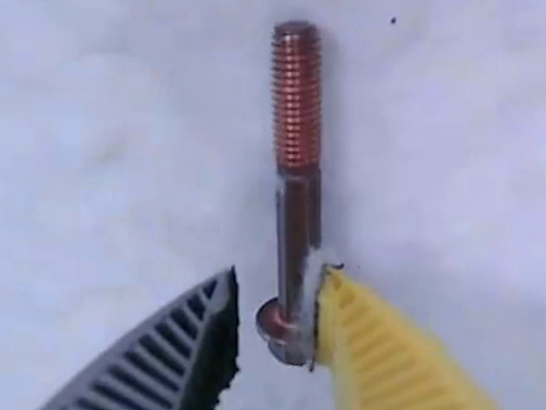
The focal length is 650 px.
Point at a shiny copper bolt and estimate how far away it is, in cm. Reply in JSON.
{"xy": [283, 325], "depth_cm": 14.2}
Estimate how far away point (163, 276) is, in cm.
15.9
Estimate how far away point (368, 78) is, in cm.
12.9
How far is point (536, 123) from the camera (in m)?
0.127
